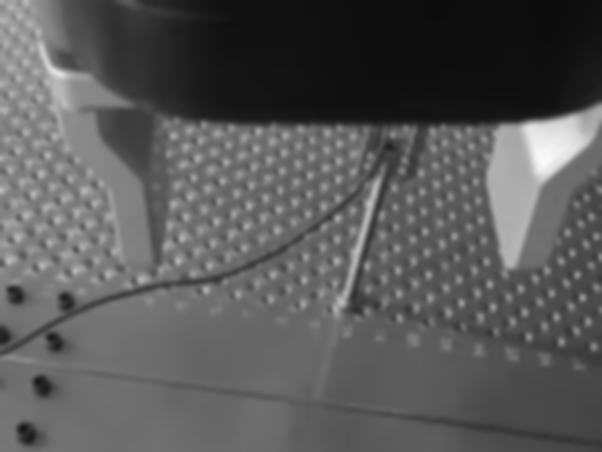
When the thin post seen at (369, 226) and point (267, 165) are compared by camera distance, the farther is point (267, 165).
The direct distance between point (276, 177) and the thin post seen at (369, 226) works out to 13.6cm.
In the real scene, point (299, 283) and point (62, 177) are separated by 17.5cm, point to point.
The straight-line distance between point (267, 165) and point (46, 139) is 15.4cm.
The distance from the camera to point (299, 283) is 60.6cm.
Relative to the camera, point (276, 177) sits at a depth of 67.3cm.
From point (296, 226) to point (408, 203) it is 8.5cm.
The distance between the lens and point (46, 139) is 66.4cm.
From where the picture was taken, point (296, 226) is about 64.1cm away.
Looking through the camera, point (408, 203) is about 67.4cm away.
